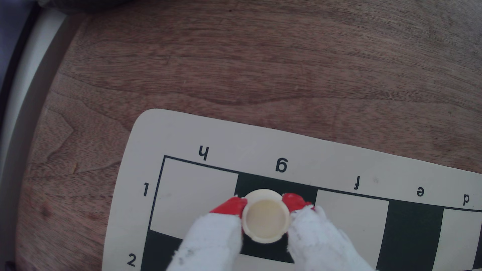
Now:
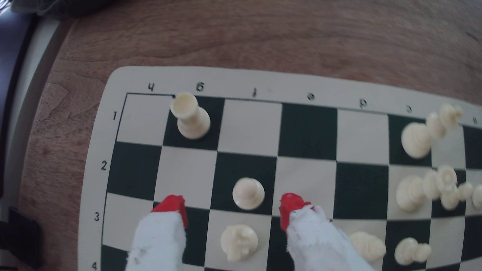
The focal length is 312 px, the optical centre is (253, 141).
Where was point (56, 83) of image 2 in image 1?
[56, 112]
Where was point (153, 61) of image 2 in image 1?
[206, 108]
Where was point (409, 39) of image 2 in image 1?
out of view
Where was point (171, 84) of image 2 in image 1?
[236, 153]
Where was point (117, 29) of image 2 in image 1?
[148, 42]
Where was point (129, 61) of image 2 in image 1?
[167, 101]
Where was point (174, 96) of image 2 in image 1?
[240, 174]
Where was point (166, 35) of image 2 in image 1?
[225, 66]
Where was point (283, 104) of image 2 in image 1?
[390, 201]
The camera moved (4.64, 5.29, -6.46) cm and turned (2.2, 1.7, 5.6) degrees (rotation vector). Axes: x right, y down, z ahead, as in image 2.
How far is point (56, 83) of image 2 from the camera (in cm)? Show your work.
Same point in image 1: (56, 112)
Lens distortion: too large to triangulate
Depth ≈ 22.0 cm
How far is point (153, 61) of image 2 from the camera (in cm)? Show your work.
Same point in image 1: (206, 108)
Lens distortion: too large to triangulate
Depth ≈ 21.9 cm
